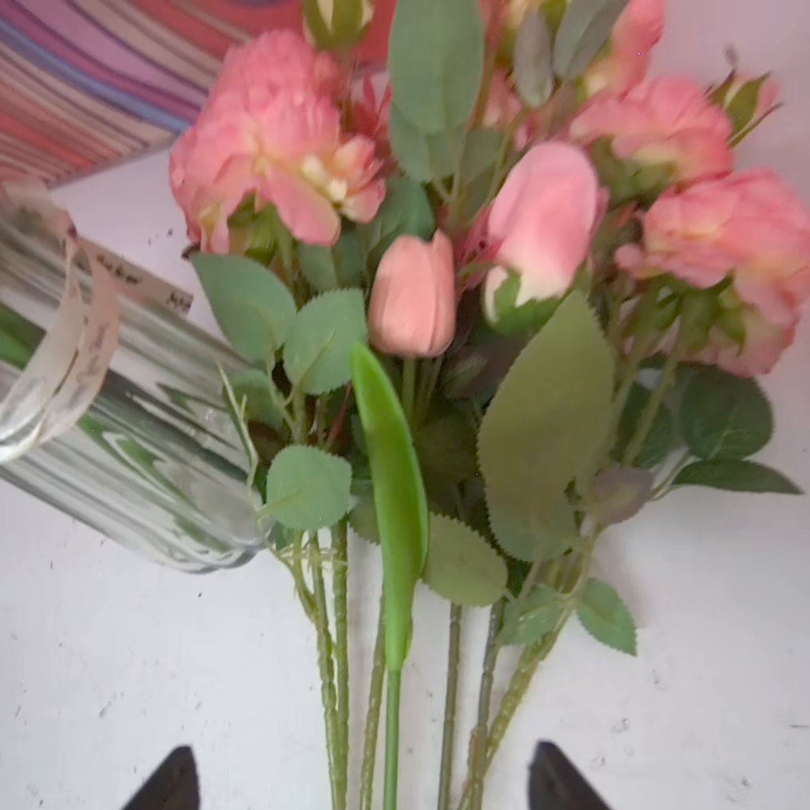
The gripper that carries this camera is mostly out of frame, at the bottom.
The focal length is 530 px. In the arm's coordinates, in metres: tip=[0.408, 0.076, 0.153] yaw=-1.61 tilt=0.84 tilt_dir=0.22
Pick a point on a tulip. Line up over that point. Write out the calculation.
Tulip: at (412, 312)
Spot straight below the gripper: (464, 716)
Error right in the image ≈ -0.003 m
Error up in the image ≈ 0.134 m
Image right, in the arm's axes = (cos(yaw), sin(yaw)) = (cos(-1.61), sin(-1.61)) = (-0.039, -0.999)
Image up, in the arm's axes = (-sin(yaw), cos(yaw)) = (0.999, -0.039)
Move = error right × image right + error up × image up = -0.003 × (-0.039, -0.999) + 0.134 × (0.999, -0.039) = (0.134, -0.002) m
Target = tip + move = (0.408, 0.076) + (0.134, -0.002) = (0.542, 0.074) m
Length of the move = √(0.134² + (-0.002)²) = 0.134 m
Lined up before the move (within 0.02 m)? 0.134 ≥ 0.02, so no
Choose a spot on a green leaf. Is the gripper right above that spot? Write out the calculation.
Green leaf: at (254, 306)
Spot straight below the gripper: (464, 716)
Error right in the image ≈ -0.066 m
Error up in the image ≈ 0.145 m
Image right, in the arm's axes = (cos(yaw), sin(yaw)) = (cos(-1.61), sin(-1.61)) = (-0.039, -0.999)
Image up, in the arm's axes = (-sin(yaw), cos(yaw)) = (0.999, -0.039)
Move = error right × image right + error up × image up = -0.066 × (-0.039, -0.999) + 0.145 × (0.999, -0.039) = (0.147, 0.060) m
Target = tip + move = (0.408, 0.076) + (0.147, 0.060) = (0.555, 0.136) m
Length of the move = √(0.147² + 0.060²) = 0.159 m
Lined up (within 0.02 m)? 0.159 ≥ 0.02, so no
